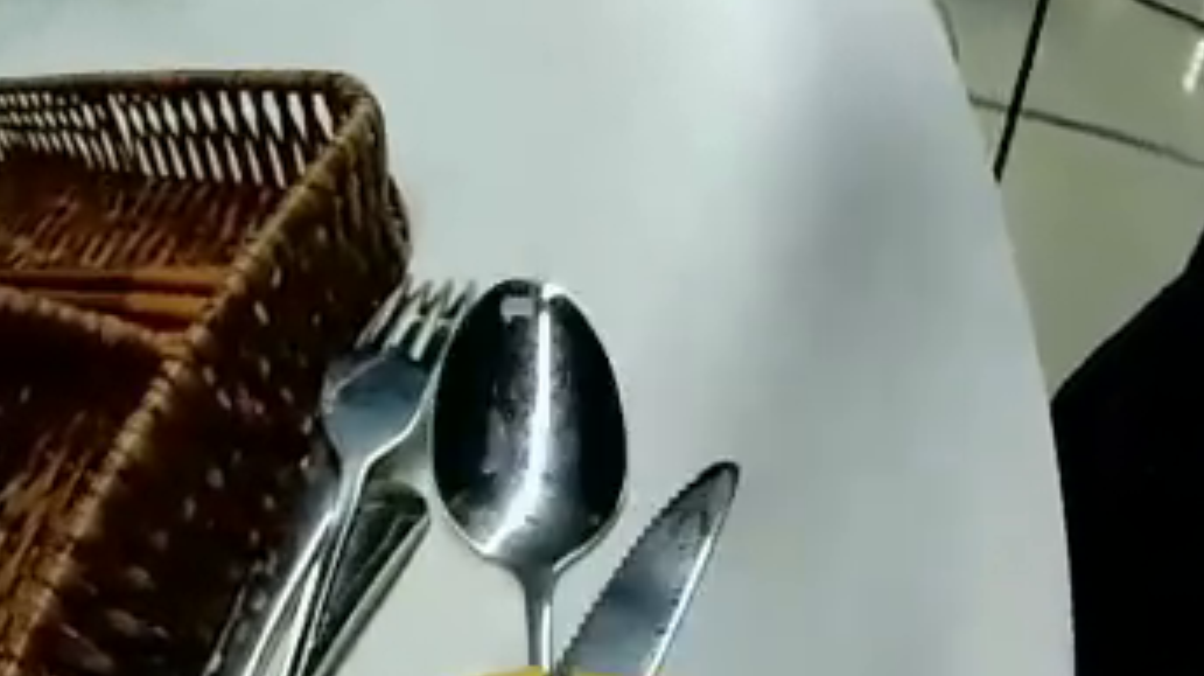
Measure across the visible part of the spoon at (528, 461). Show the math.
Real size ≈ 7.0 cm
Endpoints: (528, 281), (528, 607)
Apparent size = 607 − 281 = 326 px
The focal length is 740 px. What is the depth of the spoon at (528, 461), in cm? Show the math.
Distance from the camera = focal length × real size / apparent size = 740 × 7.0 / 326 = 15.9 cm
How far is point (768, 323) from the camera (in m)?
0.198
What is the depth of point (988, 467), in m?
0.163
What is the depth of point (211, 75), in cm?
20.9
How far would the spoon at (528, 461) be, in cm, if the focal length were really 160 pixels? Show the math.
Distance from the camera = focal length × real size / apparent size = 160 × 7.0 / 326 = 3.4 cm
